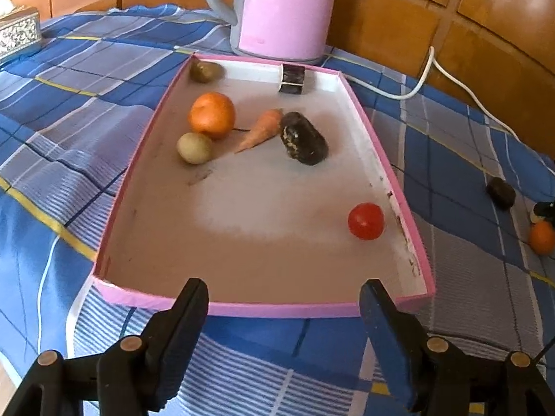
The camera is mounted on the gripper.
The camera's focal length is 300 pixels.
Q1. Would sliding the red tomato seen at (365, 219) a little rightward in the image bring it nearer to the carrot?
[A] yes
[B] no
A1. B

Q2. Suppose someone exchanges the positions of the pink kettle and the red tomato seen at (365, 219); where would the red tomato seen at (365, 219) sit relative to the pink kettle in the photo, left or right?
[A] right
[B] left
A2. B

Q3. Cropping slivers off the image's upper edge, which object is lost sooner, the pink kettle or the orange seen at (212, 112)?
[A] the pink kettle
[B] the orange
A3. A

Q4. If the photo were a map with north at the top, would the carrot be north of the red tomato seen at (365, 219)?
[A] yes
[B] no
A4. A

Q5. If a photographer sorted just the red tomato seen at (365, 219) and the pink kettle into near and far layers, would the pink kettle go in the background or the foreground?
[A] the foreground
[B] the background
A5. B

